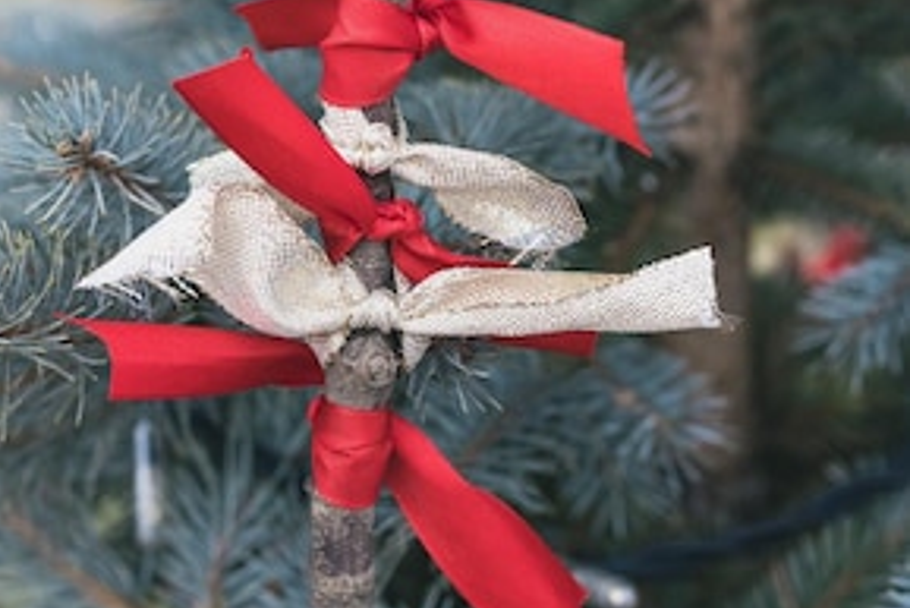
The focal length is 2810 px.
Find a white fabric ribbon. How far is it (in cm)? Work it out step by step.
Location: (420, 313)
Edges: (86, 275), (716, 319)
Span in the image = √((716 - 86)² + (319 - 275)²) = 632 px
True span ≈ 11.1 cm
Depth = focal length × true span / span in the image = 2810 × 11.1 / 632 = 49.4 cm
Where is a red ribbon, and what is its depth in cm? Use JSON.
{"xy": [363, 467], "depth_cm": 51.1}
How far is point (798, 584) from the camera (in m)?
0.66
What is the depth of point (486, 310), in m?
0.49
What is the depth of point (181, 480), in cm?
66.5
